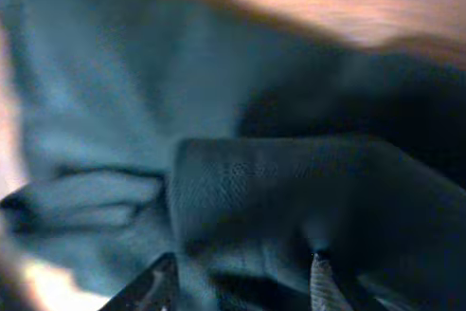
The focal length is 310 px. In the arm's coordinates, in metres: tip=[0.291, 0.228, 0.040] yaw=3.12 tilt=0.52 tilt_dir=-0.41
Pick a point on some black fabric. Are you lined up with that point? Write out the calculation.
Black fabric: at (204, 118)
Where the gripper would land: (276, 242)
Gap right in the image ≈ -0.046 m
Gap up in the image ≈ 0.043 m
Image right, in the arm's axes = (cos(yaw), sin(yaw)) = (cos(3.12), sin(3.12)) = (-1.000, 0.022)
Image up, in the arm's axes = (-sin(yaw), cos(yaw)) = (-0.022, -1.000)
Move = gap right × image right + gap up × image up = -0.046 × (-1.000, 0.022) + 0.043 × (-0.022, -1.000) = (0.045, -0.044) m
Goal = tip + move = (0.291, 0.228) + (0.045, -0.044) = (0.336, 0.184) m
Length of the move = √(0.045² + (-0.044)²) = 0.063 m
Lined up (within 0.02 m)? 0.063 ≥ 0.02, so no
